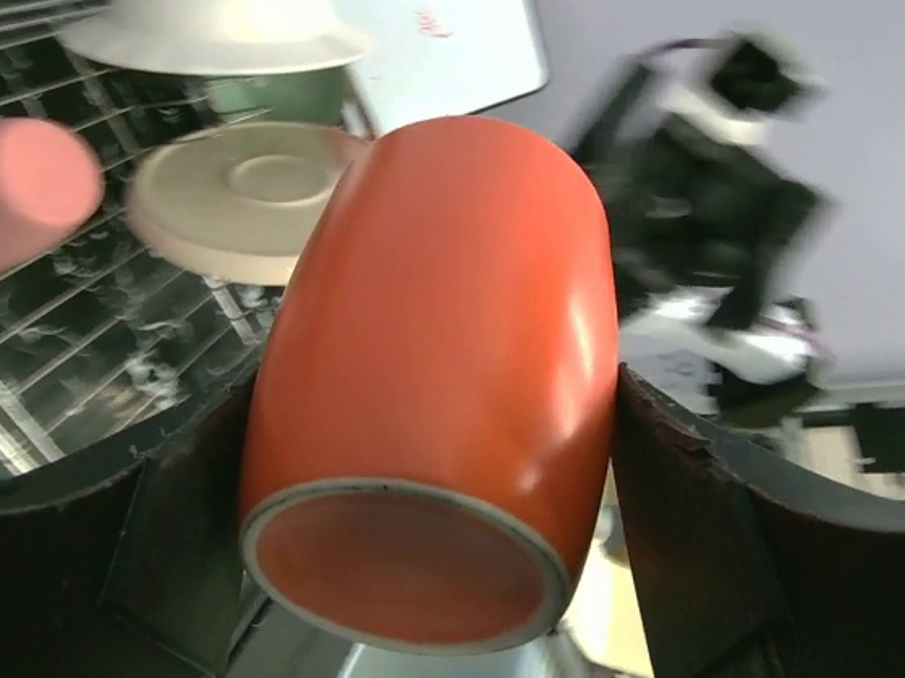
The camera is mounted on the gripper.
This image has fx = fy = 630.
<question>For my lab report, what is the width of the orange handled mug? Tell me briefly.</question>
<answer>Measured across, the orange handled mug comes to 66 millimeters.</answer>
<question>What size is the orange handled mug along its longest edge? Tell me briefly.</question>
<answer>The length of the orange handled mug is about 115 millimeters.</answer>
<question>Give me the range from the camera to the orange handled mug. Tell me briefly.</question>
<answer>The distance between the lens and the orange handled mug is 99 millimeters.</answer>
